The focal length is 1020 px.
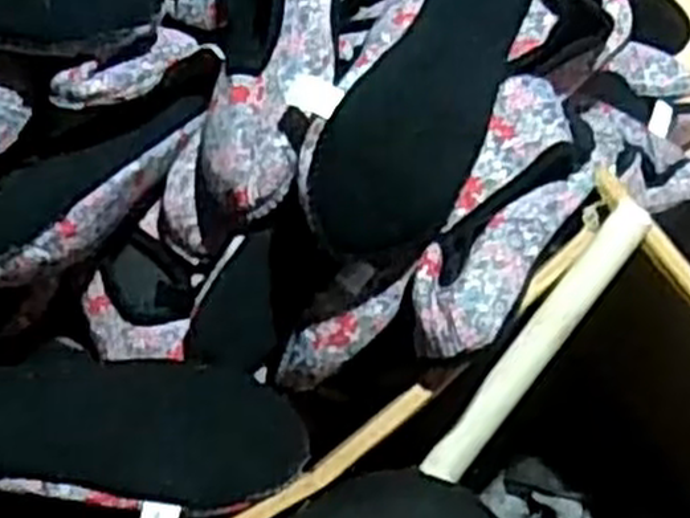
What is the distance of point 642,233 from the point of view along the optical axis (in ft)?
2.073

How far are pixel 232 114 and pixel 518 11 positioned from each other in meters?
0.200

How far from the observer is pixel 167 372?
0.629 metres

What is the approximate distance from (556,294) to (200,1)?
0.315m

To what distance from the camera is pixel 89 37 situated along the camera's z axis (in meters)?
0.666

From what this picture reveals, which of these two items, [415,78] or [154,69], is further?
[154,69]

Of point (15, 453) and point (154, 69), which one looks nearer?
point (15, 453)

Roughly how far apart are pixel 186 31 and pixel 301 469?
12.25 inches

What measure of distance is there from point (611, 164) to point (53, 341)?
394 mm

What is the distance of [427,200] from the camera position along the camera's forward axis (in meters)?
0.625

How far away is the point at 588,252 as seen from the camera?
0.637 m

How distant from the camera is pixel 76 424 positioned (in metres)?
0.613

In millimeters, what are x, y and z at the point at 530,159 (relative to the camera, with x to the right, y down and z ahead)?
(118, -63, 642)

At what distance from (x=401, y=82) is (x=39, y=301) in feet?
0.916

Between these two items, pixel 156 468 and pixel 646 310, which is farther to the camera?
pixel 646 310

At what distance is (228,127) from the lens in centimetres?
64.3

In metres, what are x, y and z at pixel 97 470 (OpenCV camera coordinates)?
(-0.141, 0.120, 0.602)

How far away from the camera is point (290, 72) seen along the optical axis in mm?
650

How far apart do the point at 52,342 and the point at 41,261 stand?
99 millimetres

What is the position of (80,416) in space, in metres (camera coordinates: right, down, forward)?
(-0.154, 0.091, 0.615)

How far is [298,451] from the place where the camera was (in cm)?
61.9
